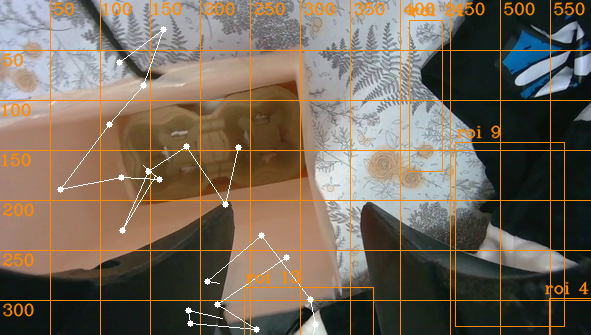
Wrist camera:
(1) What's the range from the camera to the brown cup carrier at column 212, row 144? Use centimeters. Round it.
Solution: 35 cm
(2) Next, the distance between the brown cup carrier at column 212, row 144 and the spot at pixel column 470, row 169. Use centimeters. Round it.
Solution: 34 cm
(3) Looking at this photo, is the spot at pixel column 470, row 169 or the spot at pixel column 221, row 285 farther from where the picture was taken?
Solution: the spot at pixel column 470, row 169
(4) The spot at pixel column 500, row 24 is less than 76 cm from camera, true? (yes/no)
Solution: yes
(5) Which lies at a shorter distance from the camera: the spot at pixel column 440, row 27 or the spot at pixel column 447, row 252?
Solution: the spot at pixel column 447, row 252
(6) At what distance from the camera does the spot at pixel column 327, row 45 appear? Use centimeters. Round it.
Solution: 36 cm
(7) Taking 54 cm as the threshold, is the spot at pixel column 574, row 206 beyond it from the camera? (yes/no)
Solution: no
